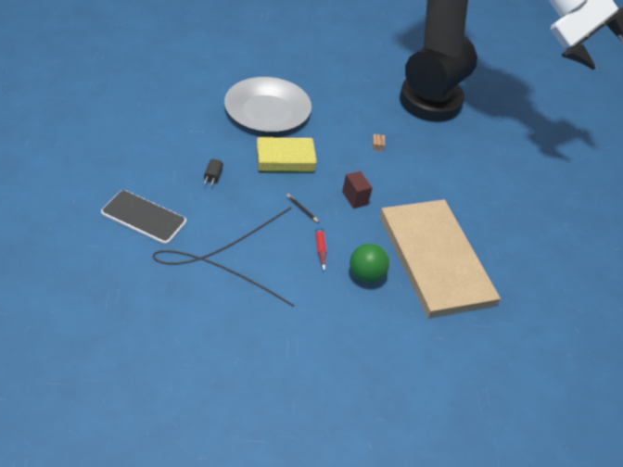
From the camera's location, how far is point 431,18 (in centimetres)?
136.6

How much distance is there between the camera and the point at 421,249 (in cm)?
120.7

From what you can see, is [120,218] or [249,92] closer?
[120,218]

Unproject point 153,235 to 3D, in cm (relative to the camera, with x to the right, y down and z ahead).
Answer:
(-27.4, 0.4, 117.7)

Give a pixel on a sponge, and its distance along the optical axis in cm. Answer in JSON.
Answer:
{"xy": [286, 156], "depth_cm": 131.8}

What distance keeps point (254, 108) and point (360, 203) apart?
1.107 ft

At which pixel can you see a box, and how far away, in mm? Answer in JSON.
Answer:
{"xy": [438, 258], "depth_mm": 1198}

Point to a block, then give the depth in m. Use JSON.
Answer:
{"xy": [357, 189], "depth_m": 1.253}

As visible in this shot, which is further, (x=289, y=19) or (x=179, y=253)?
(x=289, y=19)

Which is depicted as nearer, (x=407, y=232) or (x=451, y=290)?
(x=451, y=290)

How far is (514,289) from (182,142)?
688mm

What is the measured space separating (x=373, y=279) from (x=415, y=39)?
0.80 metres

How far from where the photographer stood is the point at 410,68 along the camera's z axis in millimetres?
1443

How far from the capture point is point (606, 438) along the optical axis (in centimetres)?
103.1

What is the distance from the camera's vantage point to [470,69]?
1454 millimetres

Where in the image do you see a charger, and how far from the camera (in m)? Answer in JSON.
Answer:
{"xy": [213, 170], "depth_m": 1.276}

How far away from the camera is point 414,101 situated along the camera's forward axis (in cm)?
147.2

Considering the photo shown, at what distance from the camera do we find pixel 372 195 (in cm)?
131.5

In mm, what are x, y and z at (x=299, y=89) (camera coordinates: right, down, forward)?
(-25, -310, 1476)

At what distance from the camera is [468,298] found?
1.15 meters

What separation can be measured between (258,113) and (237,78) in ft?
0.43
